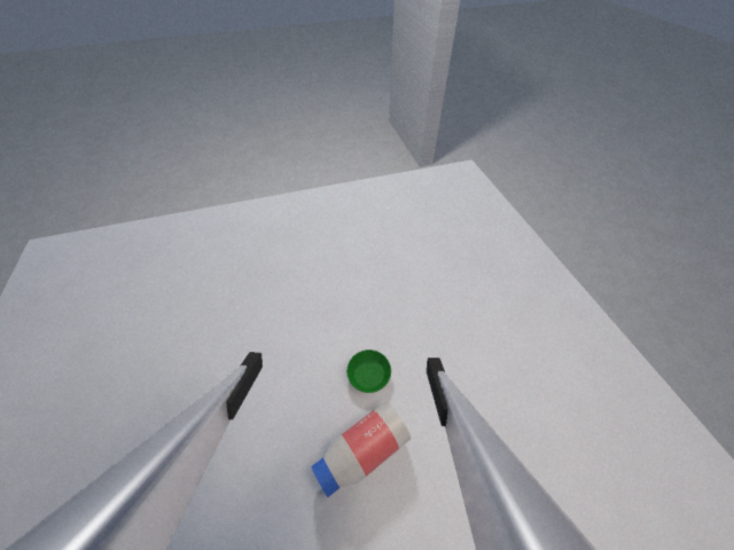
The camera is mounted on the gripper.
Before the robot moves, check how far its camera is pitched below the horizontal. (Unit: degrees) 52 deg
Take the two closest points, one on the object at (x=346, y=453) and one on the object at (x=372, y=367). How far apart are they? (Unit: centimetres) 2 centimetres
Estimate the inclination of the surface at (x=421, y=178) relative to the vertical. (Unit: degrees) 90 deg
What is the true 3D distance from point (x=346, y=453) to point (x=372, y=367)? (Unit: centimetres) 11 centimetres
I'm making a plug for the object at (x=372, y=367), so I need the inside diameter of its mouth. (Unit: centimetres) 5 centimetres
